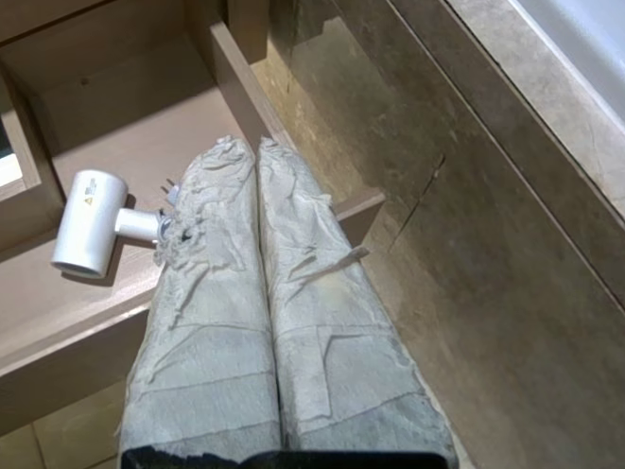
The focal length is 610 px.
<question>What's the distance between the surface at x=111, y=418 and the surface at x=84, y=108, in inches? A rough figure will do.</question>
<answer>about 17 inches</answer>
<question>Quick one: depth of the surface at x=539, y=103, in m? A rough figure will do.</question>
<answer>about 0.44 metres</answer>
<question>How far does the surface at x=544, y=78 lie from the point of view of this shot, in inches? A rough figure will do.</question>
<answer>about 18 inches</answer>
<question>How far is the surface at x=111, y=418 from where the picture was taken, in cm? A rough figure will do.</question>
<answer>about 86 centimetres</answer>
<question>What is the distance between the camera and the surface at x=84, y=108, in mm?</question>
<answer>about 757 millimetres</answer>
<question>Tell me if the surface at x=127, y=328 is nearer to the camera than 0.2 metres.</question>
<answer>no</answer>
